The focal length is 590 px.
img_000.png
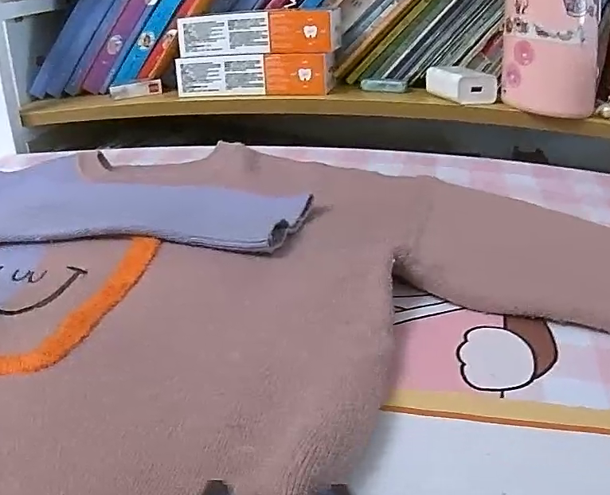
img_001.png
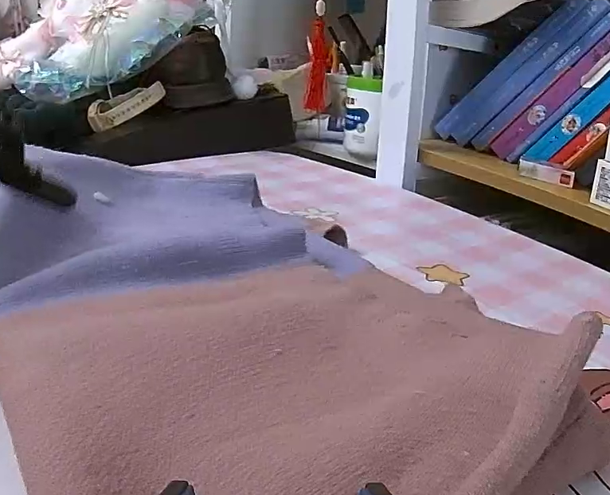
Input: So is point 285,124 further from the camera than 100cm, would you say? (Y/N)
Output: N.
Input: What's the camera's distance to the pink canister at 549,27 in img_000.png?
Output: 43.3cm.
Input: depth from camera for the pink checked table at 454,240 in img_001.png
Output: 45.9cm.
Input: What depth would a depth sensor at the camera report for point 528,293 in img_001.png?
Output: 37.3cm.
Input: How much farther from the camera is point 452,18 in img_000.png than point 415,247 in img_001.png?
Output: 8.8cm.
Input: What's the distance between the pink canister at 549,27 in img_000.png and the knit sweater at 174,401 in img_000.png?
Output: 41.2cm.
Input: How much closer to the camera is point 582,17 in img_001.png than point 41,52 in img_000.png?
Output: 13.8cm.
